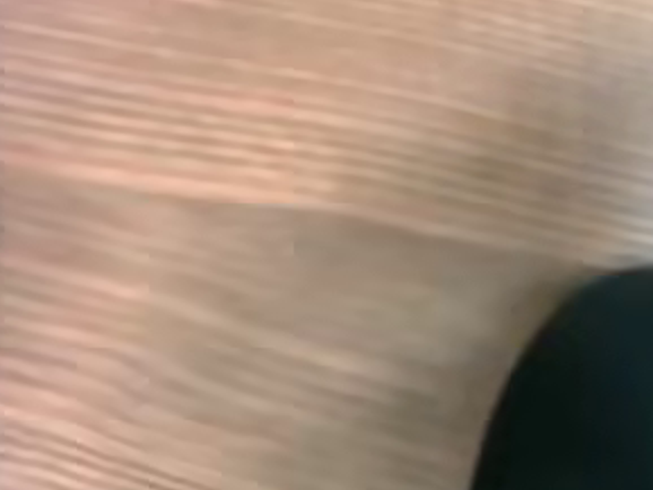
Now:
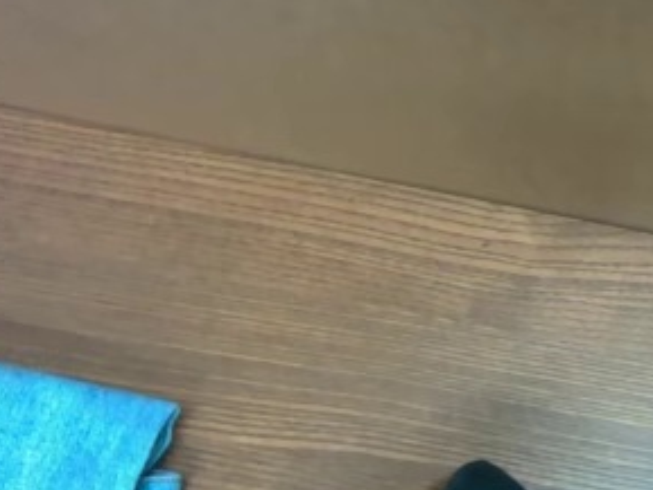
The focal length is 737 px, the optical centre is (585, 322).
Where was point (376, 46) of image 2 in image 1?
out of view
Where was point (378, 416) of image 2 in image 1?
[382, 129]
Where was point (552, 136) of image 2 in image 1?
out of view
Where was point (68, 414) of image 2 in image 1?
out of view
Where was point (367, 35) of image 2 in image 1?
out of view
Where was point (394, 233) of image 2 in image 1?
out of view
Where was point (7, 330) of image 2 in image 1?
out of view
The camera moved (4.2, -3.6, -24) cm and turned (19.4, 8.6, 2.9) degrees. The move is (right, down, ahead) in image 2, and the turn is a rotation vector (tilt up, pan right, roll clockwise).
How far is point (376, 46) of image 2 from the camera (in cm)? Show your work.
In image 1: out of view, so can't triangulate
Depth by eye ≈ 34.9 cm
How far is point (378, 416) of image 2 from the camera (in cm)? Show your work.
In image 1: (382, 129)
Lens distortion: small
With the camera's turn undone = (382, 129) rotated by (-19.4, -8.6, -2.9) degrees = (260, 393)
Parallax in x = 260 - 378 = -118 px
Pixels from centre = 260 - 585 = -325 px
Depth = (focal length · move right - pixels from centre · move ahead) / parallax = (737 · 4.2 - (-325) · (-24)) / (-118) = (3095.4 - 7800) / (-118) = -4704.6 / (-118) = 39.9 cm
